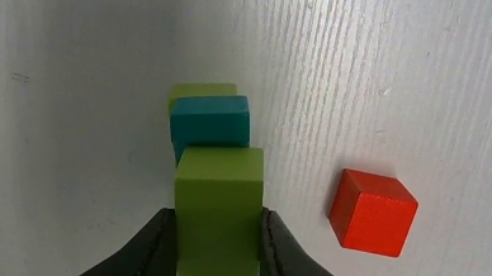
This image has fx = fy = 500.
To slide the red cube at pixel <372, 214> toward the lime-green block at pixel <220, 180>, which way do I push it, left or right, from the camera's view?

left

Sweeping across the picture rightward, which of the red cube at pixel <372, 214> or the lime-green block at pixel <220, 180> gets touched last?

the red cube

